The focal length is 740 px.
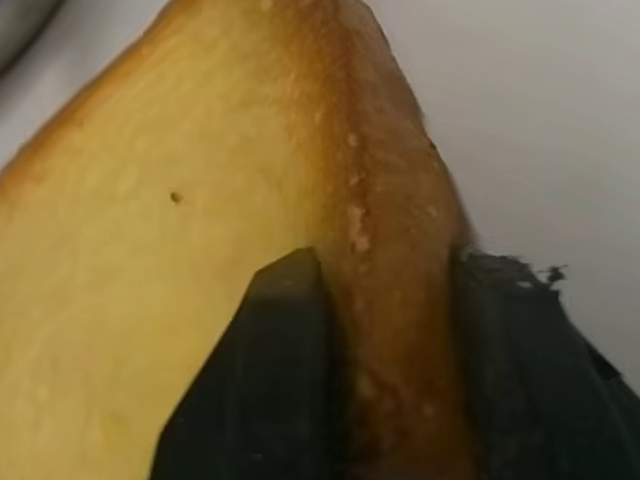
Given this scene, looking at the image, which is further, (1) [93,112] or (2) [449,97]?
(1) [93,112]

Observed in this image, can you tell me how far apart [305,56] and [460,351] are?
0.05 meters

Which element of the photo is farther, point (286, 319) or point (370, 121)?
point (370, 121)

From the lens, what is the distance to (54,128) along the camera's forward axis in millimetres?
162

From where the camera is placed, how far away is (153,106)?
13.8 centimetres

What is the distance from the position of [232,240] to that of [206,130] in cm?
2.4

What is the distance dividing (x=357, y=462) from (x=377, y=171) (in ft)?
0.12

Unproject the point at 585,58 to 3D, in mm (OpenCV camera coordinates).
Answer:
(38, -26, 104)

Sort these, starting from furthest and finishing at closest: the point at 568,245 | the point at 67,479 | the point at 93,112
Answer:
1. the point at 93,112
2. the point at 67,479
3. the point at 568,245

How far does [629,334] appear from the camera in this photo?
0.09 meters

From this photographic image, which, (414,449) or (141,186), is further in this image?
(141,186)

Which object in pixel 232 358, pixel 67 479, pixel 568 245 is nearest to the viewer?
pixel 232 358

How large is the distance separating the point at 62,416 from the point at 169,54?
0.07m

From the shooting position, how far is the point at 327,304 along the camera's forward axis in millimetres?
84

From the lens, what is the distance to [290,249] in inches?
3.89

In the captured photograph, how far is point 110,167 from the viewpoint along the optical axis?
0.14 m

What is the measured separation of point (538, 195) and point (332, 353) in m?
0.04

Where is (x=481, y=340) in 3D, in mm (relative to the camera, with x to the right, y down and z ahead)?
(16, 10, 75)

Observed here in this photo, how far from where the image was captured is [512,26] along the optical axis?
11.3cm

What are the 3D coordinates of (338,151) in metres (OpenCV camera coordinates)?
(0.002, -0.012, 0.099)

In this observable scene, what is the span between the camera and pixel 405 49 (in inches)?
4.92

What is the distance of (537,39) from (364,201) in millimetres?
41

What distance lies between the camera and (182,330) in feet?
0.36
